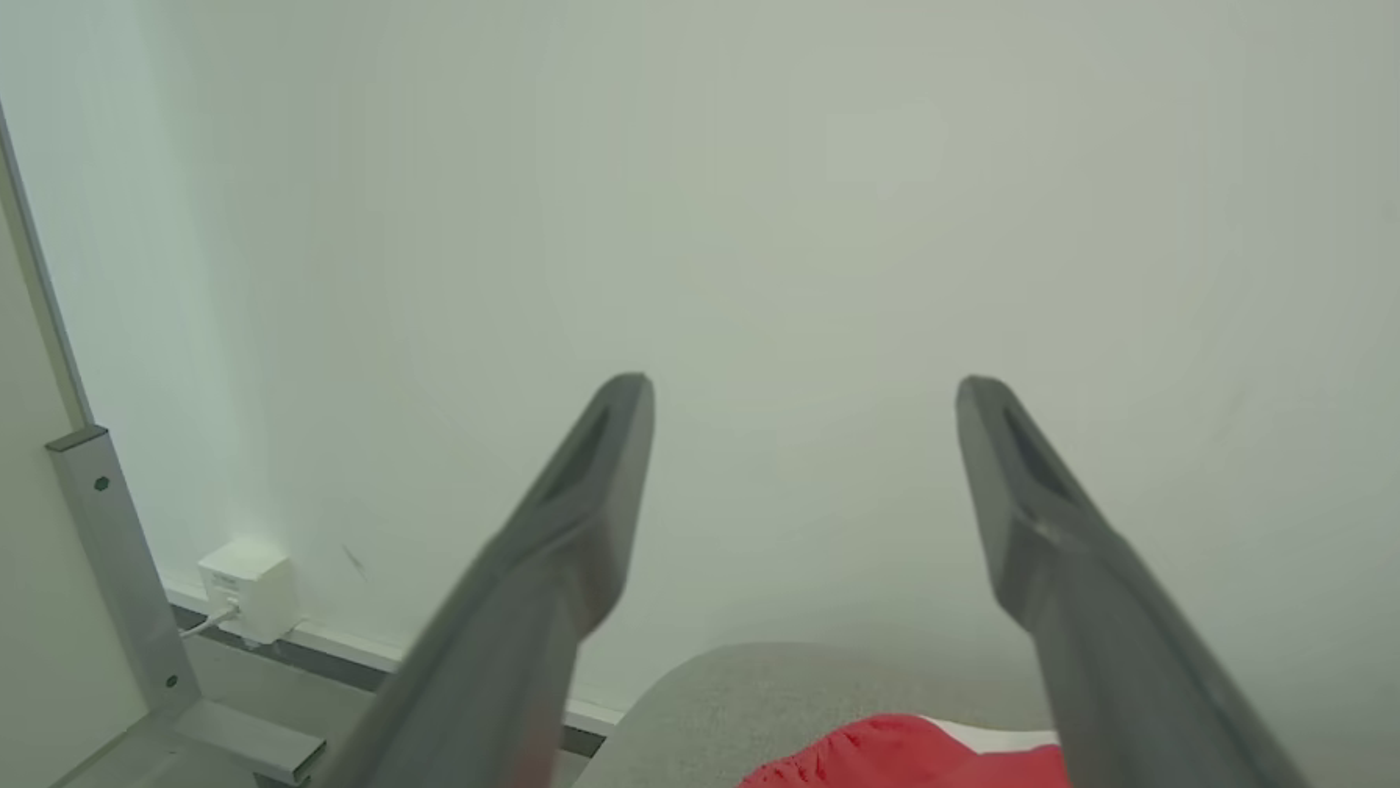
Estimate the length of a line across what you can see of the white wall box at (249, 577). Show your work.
Real size ~ 11.8 cm
Edges: (241, 538), (262, 642)
Apparent size = sqrt((262 - 241)**2 + (642 - 538)**2) = 106 px
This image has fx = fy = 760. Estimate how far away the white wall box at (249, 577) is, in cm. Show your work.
Distance = focal length * real size / apparent size = 760 * 11.8 / 106 = 84.6 cm
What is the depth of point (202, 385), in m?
0.779
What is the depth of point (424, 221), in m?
0.638
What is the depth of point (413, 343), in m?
0.680
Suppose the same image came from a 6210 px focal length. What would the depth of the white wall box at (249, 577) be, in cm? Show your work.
Distance = focal length * real size / apparent size = 6210 * 11.8 / 106 = 691.3 cm
